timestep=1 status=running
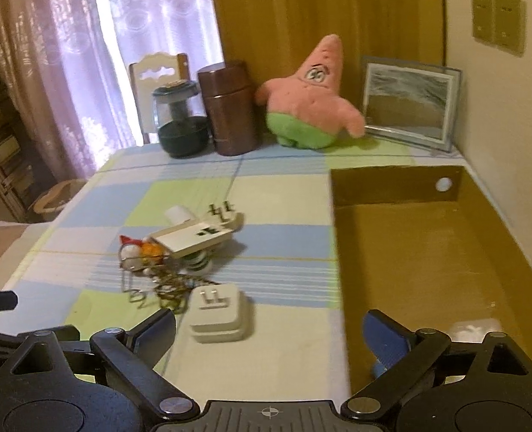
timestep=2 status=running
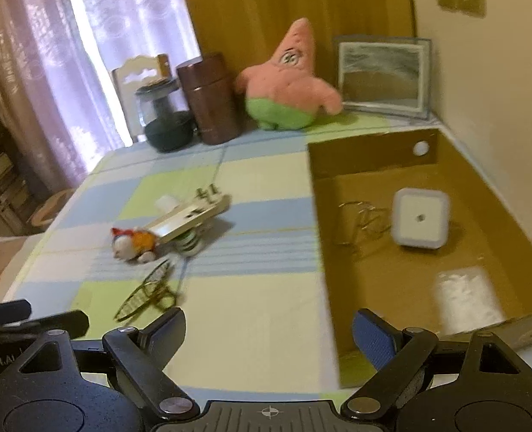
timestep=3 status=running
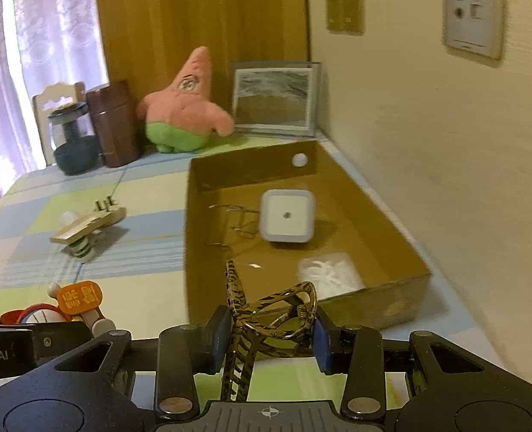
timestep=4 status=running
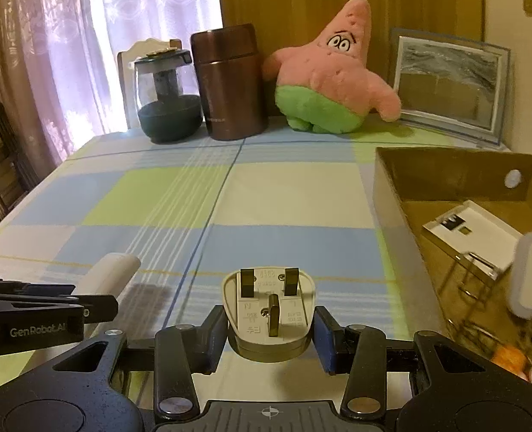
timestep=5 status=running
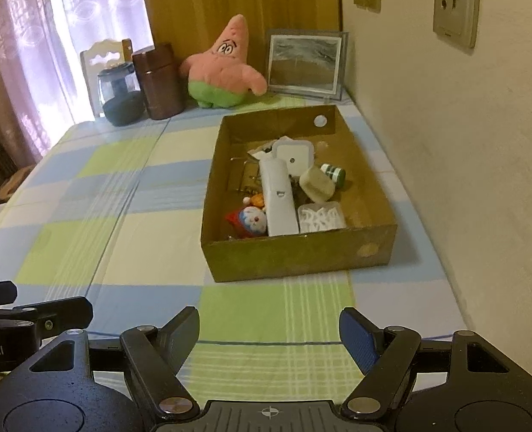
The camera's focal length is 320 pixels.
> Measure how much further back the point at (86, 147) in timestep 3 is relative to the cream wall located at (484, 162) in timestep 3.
17.0 in
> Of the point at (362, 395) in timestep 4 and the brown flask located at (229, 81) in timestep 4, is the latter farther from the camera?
yes
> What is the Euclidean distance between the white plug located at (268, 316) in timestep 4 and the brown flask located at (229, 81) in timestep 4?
17.8 in
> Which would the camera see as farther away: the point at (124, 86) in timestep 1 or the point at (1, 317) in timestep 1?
the point at (124, 86) in timestep 1
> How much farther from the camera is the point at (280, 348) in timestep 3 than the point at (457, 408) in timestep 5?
2.7 in
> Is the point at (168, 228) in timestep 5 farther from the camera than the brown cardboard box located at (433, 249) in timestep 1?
yes
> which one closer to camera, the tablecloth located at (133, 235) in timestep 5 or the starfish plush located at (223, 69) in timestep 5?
the tablecloth
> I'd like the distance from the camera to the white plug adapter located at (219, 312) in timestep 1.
12.8 in
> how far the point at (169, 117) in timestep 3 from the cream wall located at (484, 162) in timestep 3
23.3 in
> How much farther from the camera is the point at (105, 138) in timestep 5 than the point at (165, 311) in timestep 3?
17.1 in
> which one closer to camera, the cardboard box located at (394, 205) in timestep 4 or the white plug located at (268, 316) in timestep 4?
the white plug
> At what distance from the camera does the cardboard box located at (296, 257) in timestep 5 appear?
13.9 in
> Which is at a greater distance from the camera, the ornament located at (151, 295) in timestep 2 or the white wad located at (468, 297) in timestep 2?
the ornament
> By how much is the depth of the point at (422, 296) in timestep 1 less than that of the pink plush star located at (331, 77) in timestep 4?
4.4 in
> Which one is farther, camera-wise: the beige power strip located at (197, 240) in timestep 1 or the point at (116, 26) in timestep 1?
the point at (116, 26) in timestep 1
